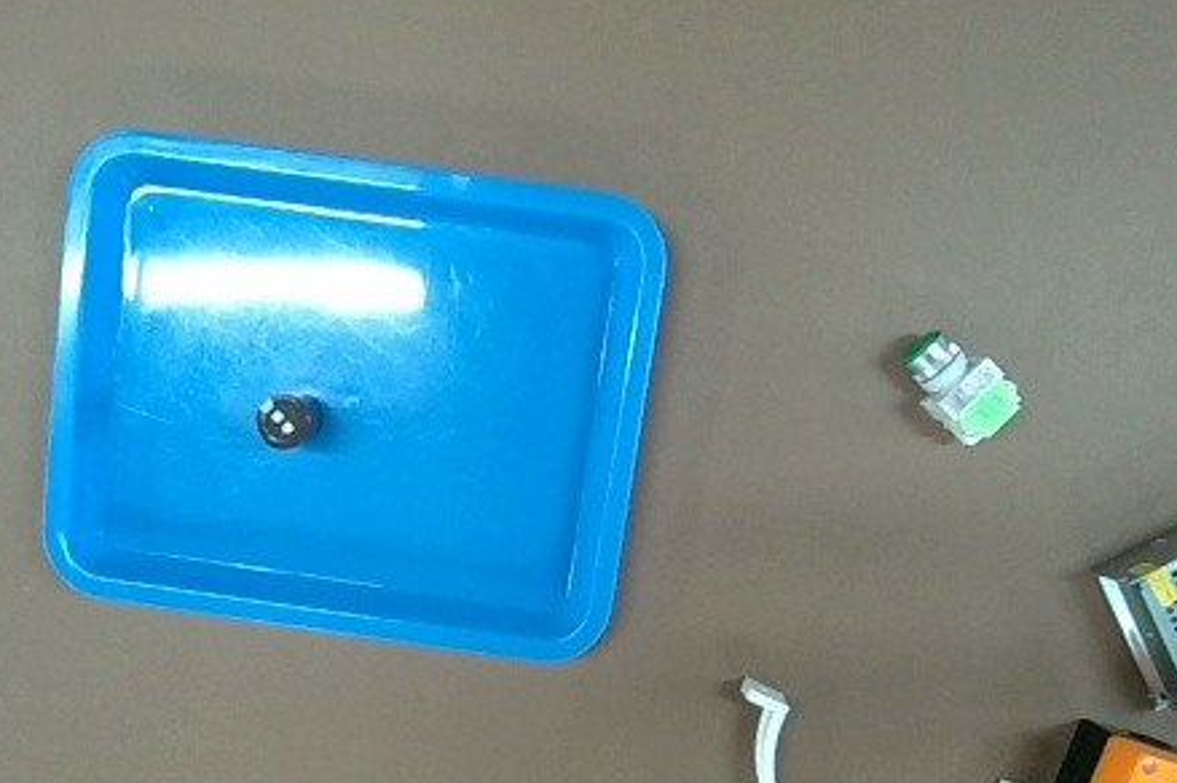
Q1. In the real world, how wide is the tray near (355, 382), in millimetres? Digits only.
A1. 333

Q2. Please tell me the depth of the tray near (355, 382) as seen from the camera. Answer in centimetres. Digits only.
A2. 61.0

